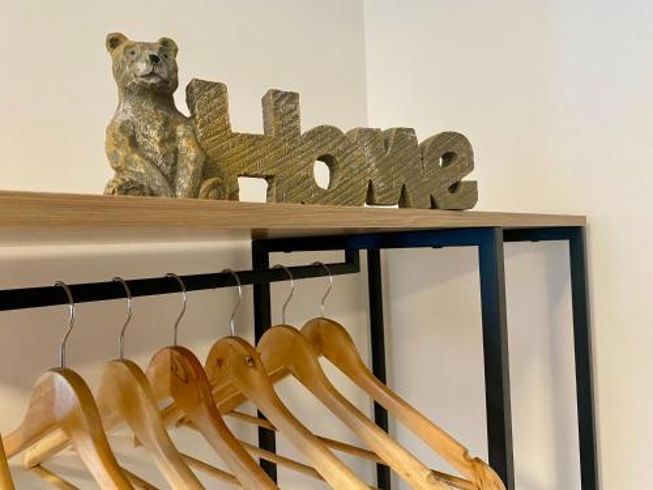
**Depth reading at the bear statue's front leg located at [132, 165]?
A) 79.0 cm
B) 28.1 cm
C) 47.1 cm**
A

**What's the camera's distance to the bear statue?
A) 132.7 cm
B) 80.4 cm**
B

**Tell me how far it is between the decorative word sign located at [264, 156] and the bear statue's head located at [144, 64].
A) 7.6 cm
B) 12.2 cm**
B

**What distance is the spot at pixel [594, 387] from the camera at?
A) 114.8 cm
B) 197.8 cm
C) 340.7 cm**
A

